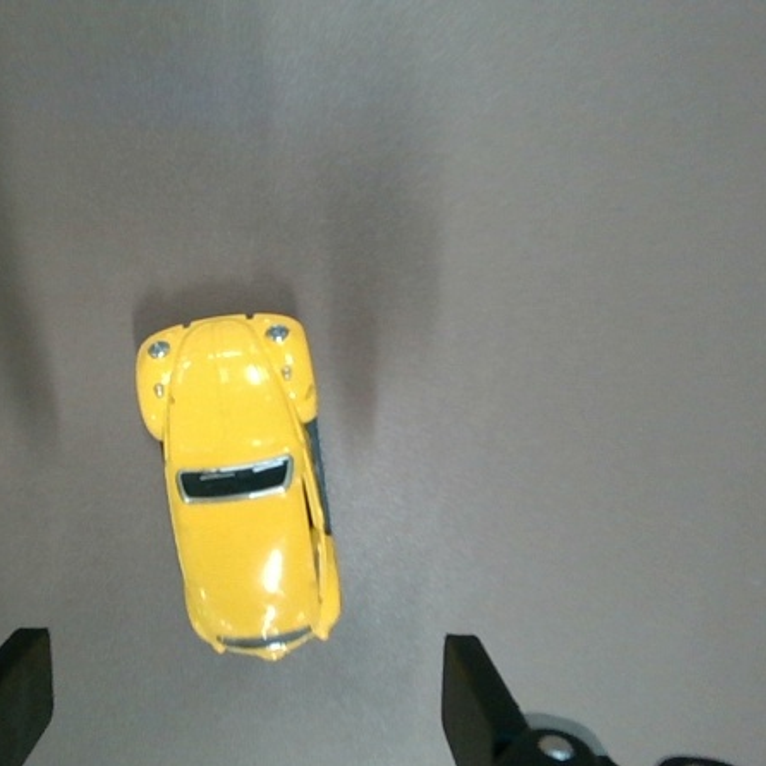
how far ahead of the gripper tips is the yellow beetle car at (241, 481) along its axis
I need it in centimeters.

1.2 centimeters

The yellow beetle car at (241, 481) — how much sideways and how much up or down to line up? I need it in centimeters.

Left by 0.2 centimeters, up by 4.5 centimeters

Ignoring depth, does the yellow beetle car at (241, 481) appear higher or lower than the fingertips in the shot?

Higher

